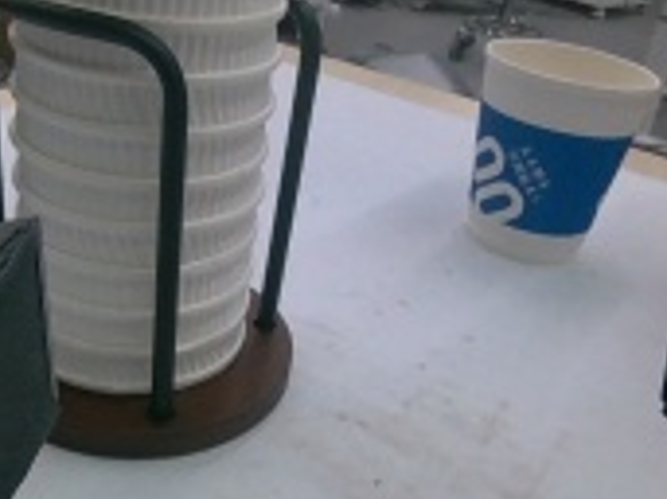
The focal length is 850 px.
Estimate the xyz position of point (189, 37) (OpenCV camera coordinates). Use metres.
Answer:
(-0.037, -0.054, 0.213)

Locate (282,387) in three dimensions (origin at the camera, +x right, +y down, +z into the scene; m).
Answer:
(-0.018, 0.047, 0.287)

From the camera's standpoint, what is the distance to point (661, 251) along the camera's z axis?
17.88 inches

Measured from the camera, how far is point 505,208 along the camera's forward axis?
0.40 meters

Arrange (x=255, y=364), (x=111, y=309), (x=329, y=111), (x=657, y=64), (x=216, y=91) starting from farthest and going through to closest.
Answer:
1. (x=657, y=64)
2. (x=329, y=111)
3. (x=255, y=364)
4. (x=111, y=309)
5. (x=216, y=91)

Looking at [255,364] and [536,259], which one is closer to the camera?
[255,364]

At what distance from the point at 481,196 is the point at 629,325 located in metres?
0.09

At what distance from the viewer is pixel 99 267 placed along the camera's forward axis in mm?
240

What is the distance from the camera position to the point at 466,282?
387 mm

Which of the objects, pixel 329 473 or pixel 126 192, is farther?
pixel 329 473

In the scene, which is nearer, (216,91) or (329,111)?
(216,91)

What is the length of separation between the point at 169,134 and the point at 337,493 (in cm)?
11.8

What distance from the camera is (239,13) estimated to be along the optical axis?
220mm

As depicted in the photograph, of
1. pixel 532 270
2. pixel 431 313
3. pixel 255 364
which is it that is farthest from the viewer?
pixel 532 270

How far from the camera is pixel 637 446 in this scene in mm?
299

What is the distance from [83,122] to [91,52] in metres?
0.02

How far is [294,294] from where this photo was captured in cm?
35.3

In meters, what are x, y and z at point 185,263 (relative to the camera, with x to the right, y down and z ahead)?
(-0.043, 0.004, 0.245)

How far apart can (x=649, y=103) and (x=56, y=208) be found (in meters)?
0.27

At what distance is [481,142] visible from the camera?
15.90 inches

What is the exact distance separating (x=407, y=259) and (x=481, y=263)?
3.7 cm

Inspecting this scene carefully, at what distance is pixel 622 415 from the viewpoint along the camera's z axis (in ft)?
1.03
